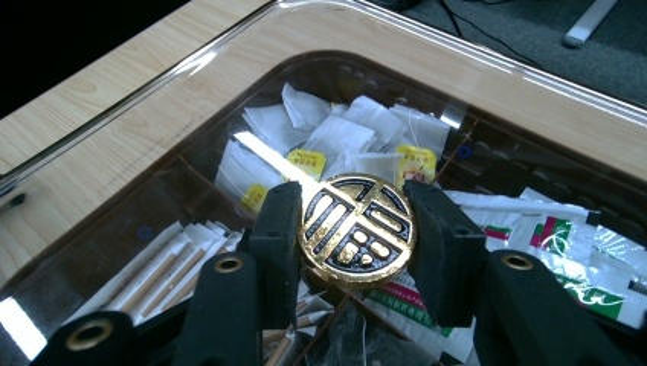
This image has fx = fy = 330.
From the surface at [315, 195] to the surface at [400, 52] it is 264 mm.
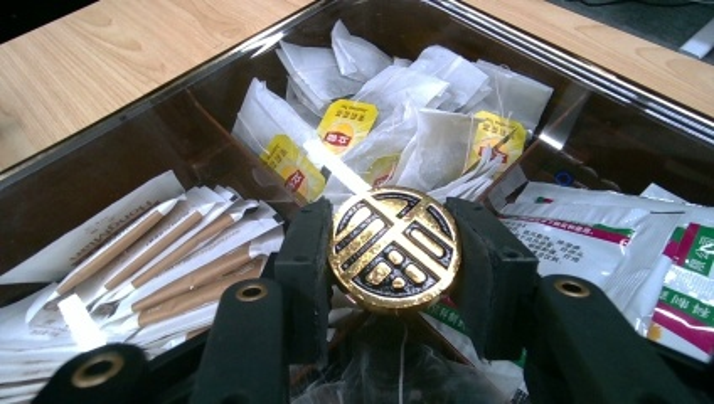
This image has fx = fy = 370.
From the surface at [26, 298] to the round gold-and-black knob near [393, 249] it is 149 mm.
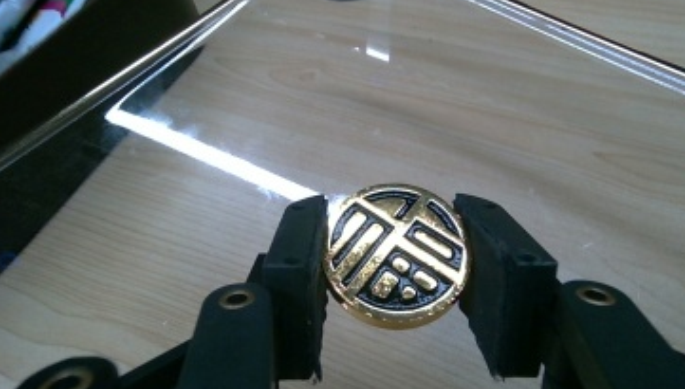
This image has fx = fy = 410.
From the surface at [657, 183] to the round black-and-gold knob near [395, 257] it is 166 mm.
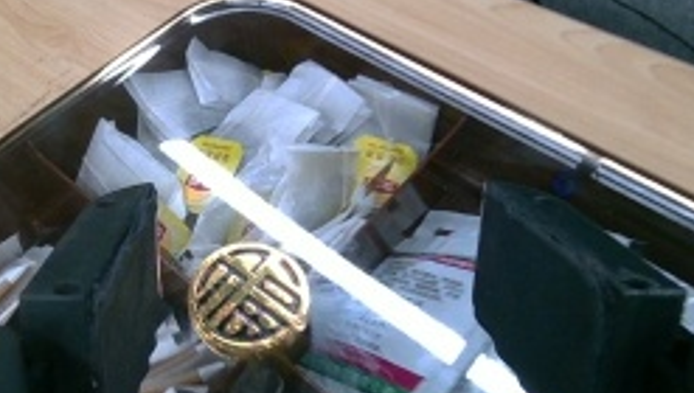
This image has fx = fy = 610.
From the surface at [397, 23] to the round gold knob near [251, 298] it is 237 mm.
